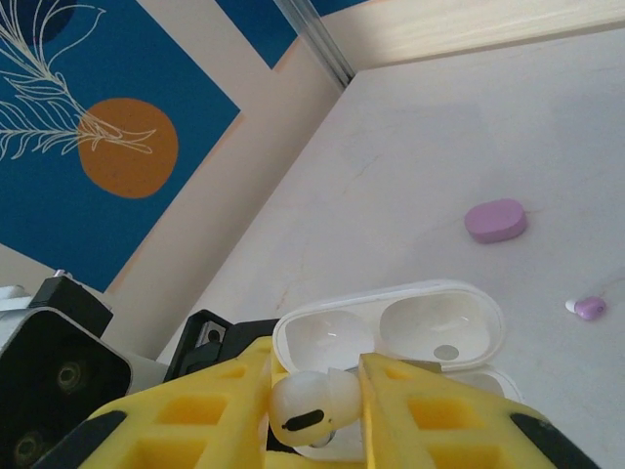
[request] Pick the nearer of the white earbud at pixel column 308, row 408 and the lilac earbud at pixel column 589, row 309. Return JSON.
[reply] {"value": "white earbud"}
[request] Pick the nearer of pixel column 40, row 225 and the lilac case at pixel column 495, row 220. Return JSON.
[reply] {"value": "lilac case at pixel column 495, row 220"}
[request] Pick the nearer of pixel column 133, row 188 and pixel column 352, row 44. Return JSON.
[reply] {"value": "pixel column 133, row 188"}
[request] Pick the nearer of pixel column 188, row 124 and pixel column 470, row 327. Return JSON.
[reply] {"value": "pixel column 470, row 327"}
[request] Pick the nearer of pixel column 50, row 360 and pixel column 549, row 52. Return JSON.
[reply] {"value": "pixel column 50, row 360"}
[request] Between the lilac earbud at pixel column 589, row 309 and the lilac case at pixel column 495, row 220, how far is it? I need it in meters. No need to be exact. Return JSON.
[reply] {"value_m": 0.12}
